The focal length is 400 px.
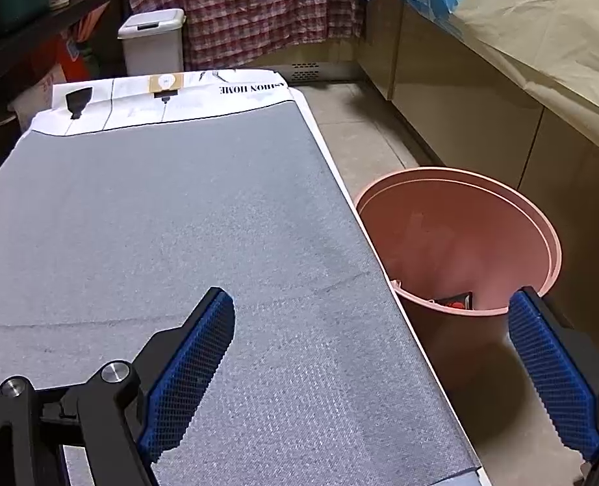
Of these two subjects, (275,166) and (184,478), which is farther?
(275,166)

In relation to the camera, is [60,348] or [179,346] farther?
[60,348]

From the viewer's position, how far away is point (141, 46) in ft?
3.22

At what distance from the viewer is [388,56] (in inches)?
40.94

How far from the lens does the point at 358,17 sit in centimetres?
118.0

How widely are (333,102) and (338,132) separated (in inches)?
8.46

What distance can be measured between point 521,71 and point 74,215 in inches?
22.93

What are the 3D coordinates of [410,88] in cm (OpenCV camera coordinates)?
(28.0, -39.5, 94.0)

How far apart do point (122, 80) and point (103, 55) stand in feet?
2.18

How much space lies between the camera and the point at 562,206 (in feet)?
1.59

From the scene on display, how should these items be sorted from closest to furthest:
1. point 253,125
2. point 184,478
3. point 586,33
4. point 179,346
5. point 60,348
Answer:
point 179,346 < point 184,478 < point 60,348 < point 586,33 < point 253,125

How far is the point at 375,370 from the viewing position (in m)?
0.25

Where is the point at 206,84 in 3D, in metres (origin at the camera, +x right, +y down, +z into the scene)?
(-0.158, -0.248, 0.601)

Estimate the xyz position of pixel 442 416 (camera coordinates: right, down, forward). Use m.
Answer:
(0.082, 0.110, 0.220)

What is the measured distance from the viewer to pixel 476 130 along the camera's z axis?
684mm

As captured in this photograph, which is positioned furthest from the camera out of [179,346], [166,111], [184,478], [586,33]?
[166,111]

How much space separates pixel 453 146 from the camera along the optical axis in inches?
30.67

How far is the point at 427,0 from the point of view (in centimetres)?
65.8

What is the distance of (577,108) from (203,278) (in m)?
0.43

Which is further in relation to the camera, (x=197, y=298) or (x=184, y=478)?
(x=197, y=298)

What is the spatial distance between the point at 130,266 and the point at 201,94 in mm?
353

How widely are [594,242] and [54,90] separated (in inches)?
34.81

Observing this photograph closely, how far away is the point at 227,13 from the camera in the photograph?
45.14 inches
